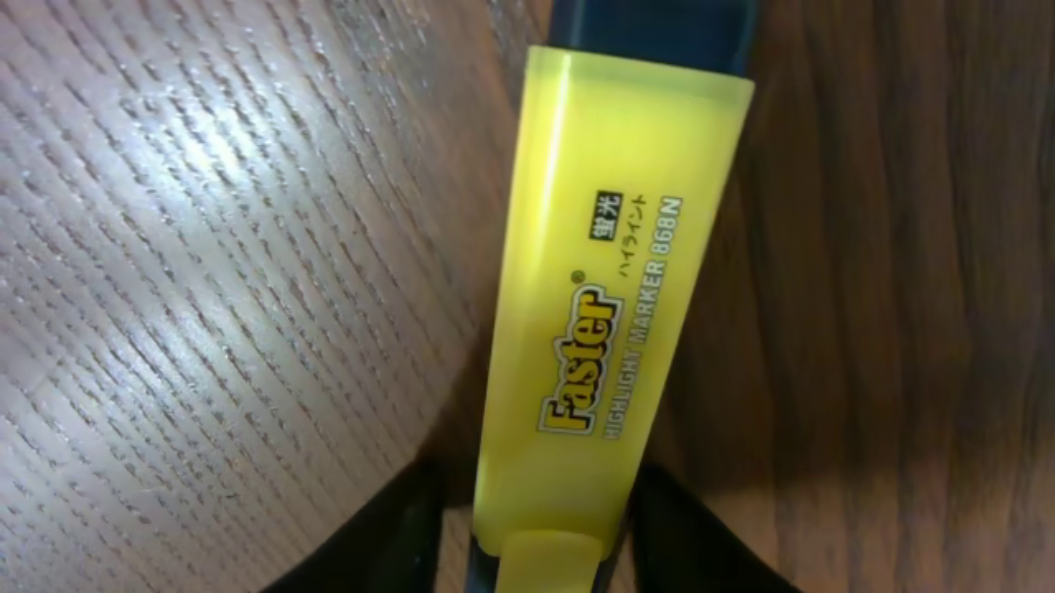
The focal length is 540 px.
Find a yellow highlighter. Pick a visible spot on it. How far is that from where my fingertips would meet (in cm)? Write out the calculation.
Where the fingertips would meet: pixel (526, 486), depth ≈ 9.5 cm
Yellow highlighter: pixel (610, 282), depth ≈ 6.6 cm
Ahead = object depth - fingertip depth = 6.6 - 9.5 = -2.9 cm
Right of the fingertips ≈ 1.1 cm
Down from the fingertips ≈ -3.6 cm
Total distance = √(ahead² + right² + down²) = √((-2.9)² + 1.1² + (-3.6)²) = 4.8 cm
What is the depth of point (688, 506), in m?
0.07
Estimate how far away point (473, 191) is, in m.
0.08
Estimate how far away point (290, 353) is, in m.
0.09
